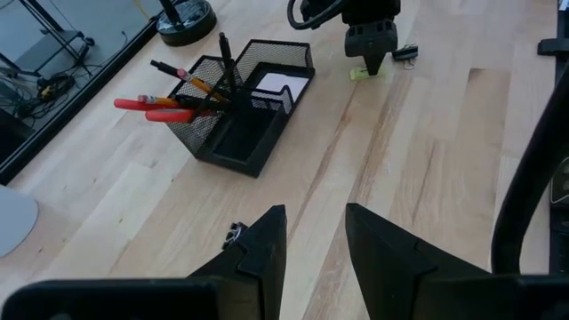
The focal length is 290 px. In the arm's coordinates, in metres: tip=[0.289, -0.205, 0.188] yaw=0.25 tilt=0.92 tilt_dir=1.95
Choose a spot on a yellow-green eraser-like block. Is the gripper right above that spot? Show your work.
Yellow-green eraser-like block: at (358, 72)
Where the gripper would land: (336, 292)
Offset right in the picture ~ 0.064 m
Offset up in the picture ~ 0.306 m
Picture right, in the arm's axes = (cos(yaw), sin(yaw)) = (cos(0.25), sin(0.25)) = (0.969, 0.247)
Picture up, in the arm's axes = (-sin(yaw), cos(yaw)) = (-0.247, 0.969)
Move = offset right * picture right + offset up * picture up = 0.064 * (0.969, 0.247) + 0.306 * (-0.247, 0.969) = (-0.014, 0.312) m
Goal = tip + move = (0.289, -0.205) + (-0.014, 0.312) = (0.275, 0.107) m
Distance to move = sqrt((-0.014)**2 + 0.312**2) = 0.312 m
Lined up (within 0.02 m)? 0.312 >= 0.02, so no
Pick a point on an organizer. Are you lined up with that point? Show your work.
Organizer: at (229, 133)
Where the gripper would land: (336, 292)
Offset right in the picture ~ -0.128 m
Offset up in the picture ~ 0.209 m
Picture right, in the arm's axes = (cos(yaw), sin(yaw)) = (cos(0.25), sin(0.25)) = (0.969, 0.247)
Picture up, in the arm's axes = (-sin(yaw), cos(yaw)) = (-0.247, 0.969)
Move = offset right * picture right + offset up * picture up = -0.128 * (0.969, 0.247) + 0.209 * (-0.247, 0.969) = (-0.176, 0.171) m
Goal = tip + move = (0.289, -0.205) + (-0.176, 0.171) = (0.113, -0.034) m
Distance to move = sqrt((-0.176)**2 + 0.171**2) = 0.245 m
Lined up (within 0.02 m)? 0.245 >= 0.02, so no
